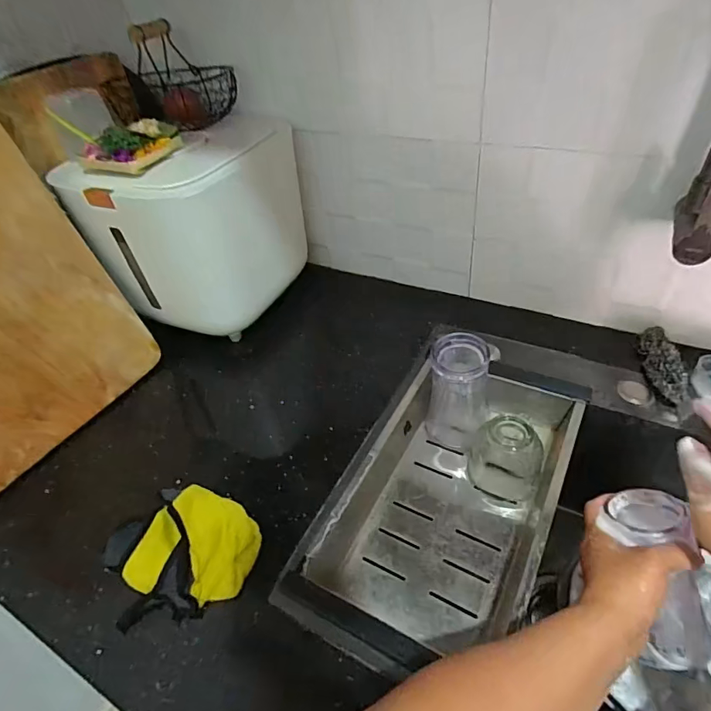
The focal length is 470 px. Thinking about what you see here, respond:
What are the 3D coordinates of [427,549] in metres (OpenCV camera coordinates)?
(0.076, 0.205, 0.494)

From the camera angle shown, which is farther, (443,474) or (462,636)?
(443,474)

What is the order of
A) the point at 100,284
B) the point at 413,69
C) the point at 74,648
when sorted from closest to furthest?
the point at 74,648
the point at 413,69
the point at 100,284

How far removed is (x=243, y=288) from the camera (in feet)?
2.200

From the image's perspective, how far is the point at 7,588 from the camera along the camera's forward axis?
0.467m

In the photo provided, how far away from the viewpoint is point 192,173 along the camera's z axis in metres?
0.561

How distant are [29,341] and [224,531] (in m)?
0.347

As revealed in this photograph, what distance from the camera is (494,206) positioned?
62.1 cm

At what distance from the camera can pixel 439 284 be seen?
727 millimetres

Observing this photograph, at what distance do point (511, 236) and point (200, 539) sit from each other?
1.730ft

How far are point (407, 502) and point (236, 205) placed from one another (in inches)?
16.51

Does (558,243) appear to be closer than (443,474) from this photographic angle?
No

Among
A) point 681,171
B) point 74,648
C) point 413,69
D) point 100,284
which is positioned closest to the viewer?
point 74,648

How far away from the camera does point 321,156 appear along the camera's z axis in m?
0.686

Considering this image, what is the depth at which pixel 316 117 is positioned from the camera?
2.149 ft

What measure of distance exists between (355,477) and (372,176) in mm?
425

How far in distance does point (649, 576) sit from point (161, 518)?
43.4 centimetres

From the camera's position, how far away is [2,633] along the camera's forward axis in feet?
3.164

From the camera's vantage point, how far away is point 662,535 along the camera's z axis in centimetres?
37.9

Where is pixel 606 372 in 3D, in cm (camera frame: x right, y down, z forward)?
(31.2, 2.2, 58.4)

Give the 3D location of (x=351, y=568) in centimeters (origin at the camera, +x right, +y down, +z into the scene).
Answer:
(-0.4, 22.2, 48.9)

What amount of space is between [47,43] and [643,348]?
889 millimetres

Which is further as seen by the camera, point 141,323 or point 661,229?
point 141,323
